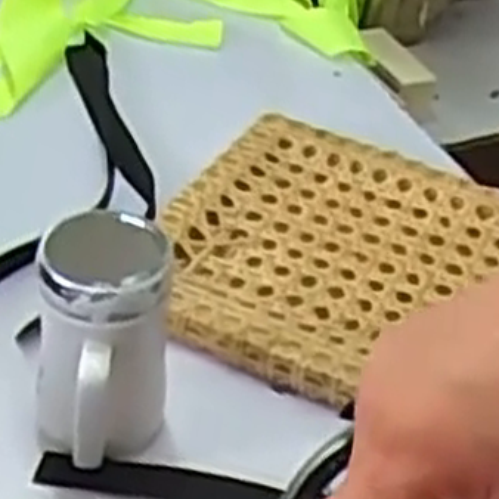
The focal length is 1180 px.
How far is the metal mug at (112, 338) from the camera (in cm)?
67.2
